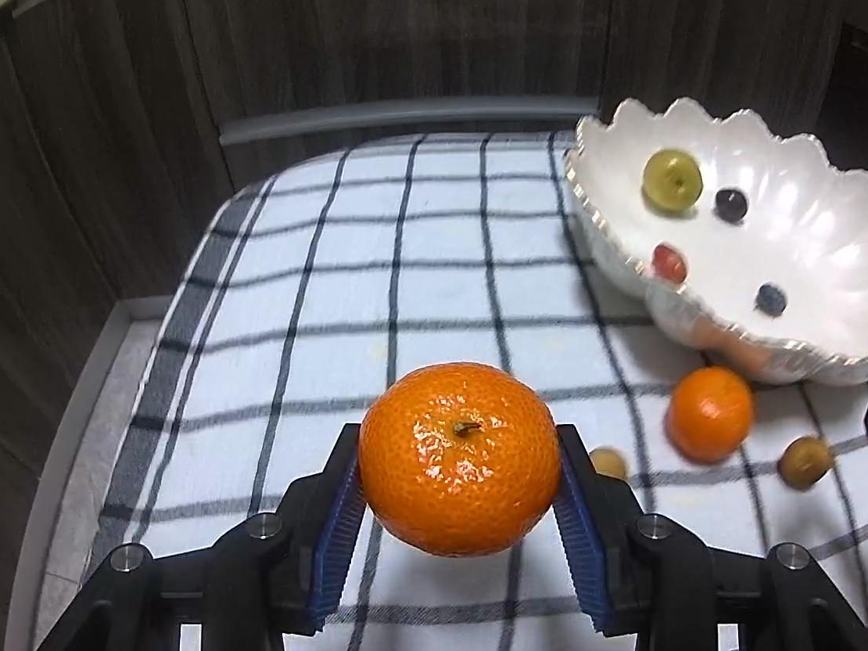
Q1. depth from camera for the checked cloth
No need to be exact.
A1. Around 32 cm.

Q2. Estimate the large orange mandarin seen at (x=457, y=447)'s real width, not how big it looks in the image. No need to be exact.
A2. About 4 cm, judging by the image.

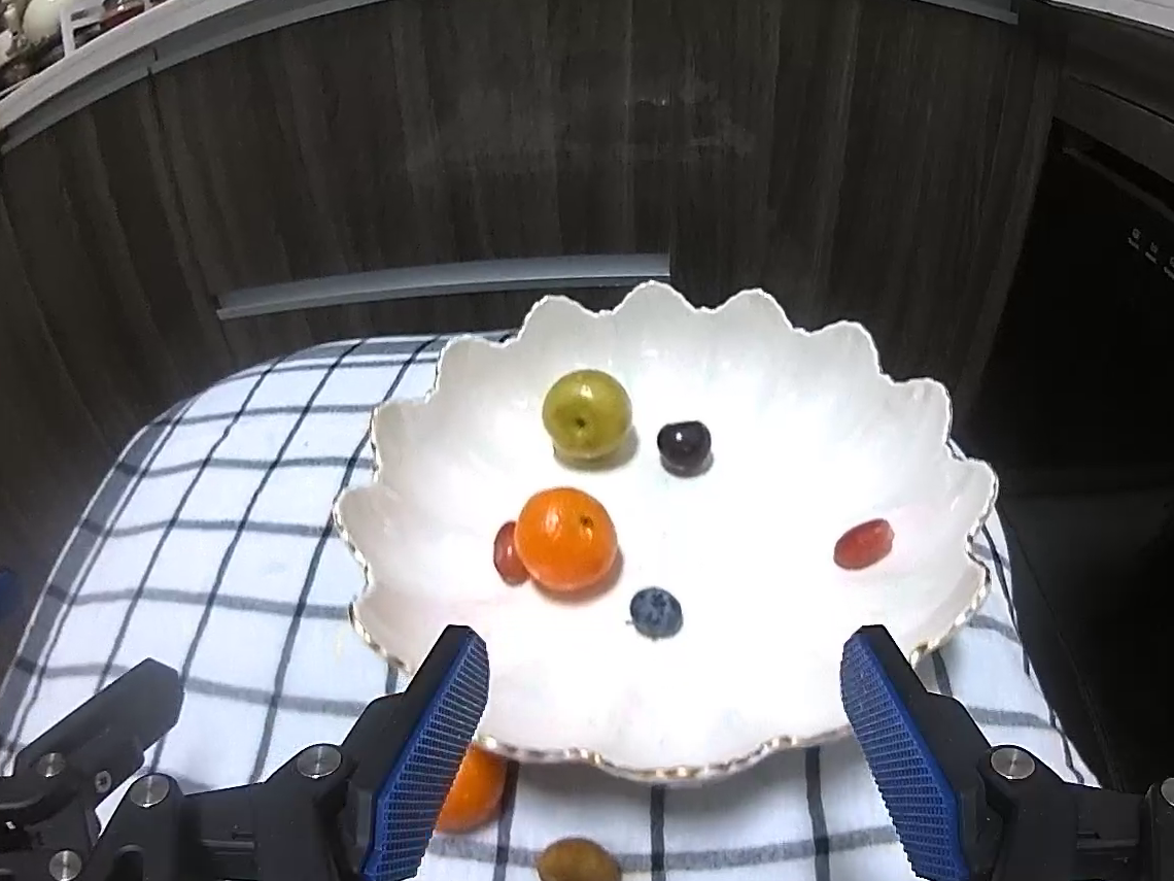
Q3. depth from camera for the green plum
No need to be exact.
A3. Around 33 cm.

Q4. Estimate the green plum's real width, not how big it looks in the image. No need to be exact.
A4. About 5 cm, judging by the image.

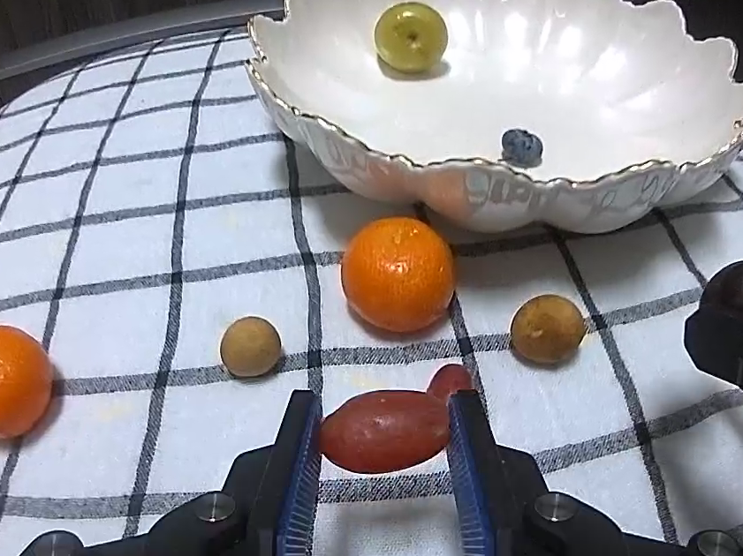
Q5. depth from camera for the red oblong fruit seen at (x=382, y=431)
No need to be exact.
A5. Around 11 cm.

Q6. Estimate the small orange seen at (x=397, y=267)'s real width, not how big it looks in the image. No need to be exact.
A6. About 4 cm, judging by the image.

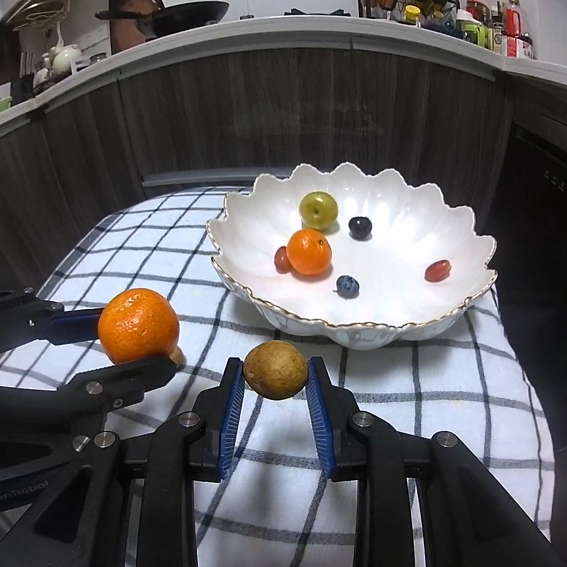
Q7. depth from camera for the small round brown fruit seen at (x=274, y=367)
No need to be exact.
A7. Around 11 cm.

